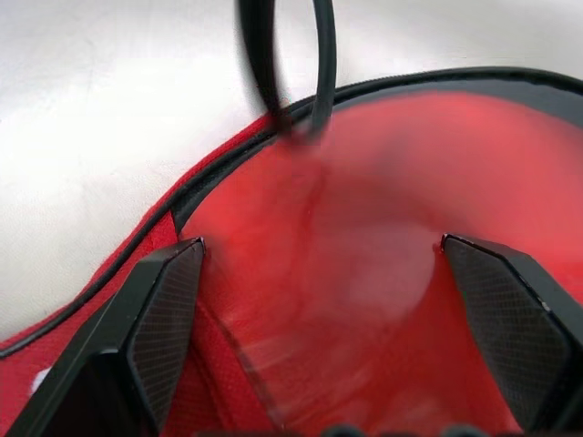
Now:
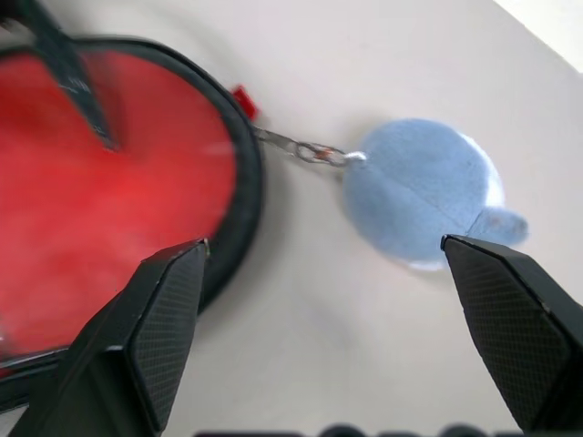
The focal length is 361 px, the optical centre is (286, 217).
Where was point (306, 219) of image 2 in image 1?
out of view
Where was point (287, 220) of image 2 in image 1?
out of view
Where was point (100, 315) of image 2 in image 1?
on the gripper
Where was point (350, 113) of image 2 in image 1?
out of view
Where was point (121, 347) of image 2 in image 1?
on the gripper
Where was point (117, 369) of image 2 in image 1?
on the gripper
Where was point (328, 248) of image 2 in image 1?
out of view
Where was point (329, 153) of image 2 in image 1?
out of view
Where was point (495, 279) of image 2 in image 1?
on the gripper
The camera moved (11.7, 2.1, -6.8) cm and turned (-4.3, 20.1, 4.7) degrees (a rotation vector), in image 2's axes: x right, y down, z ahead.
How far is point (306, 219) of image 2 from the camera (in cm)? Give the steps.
In image 1: out of view, so can't triangulate
Depth: about 22.1 cm
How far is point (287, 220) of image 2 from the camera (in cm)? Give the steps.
In image 1: out of view, so can't triangulate
Depth: about 21.8 cm
